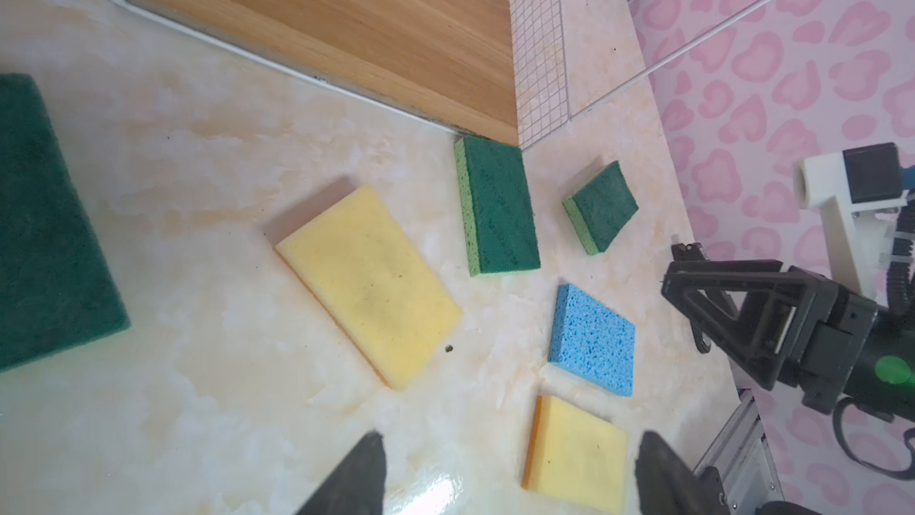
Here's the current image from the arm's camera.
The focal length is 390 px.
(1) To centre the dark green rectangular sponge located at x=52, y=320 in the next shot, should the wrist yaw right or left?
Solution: Left
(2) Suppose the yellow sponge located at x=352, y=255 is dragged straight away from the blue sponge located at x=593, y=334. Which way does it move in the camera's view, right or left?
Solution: Left
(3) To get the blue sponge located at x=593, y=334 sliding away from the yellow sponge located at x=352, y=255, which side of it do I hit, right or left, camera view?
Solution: Left
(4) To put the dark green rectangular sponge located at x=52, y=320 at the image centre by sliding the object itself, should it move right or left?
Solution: Right
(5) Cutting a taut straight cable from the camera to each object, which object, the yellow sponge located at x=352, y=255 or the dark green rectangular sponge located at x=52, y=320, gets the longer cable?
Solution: The yellow sponge
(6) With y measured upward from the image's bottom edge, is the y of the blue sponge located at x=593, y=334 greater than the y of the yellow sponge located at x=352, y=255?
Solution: No
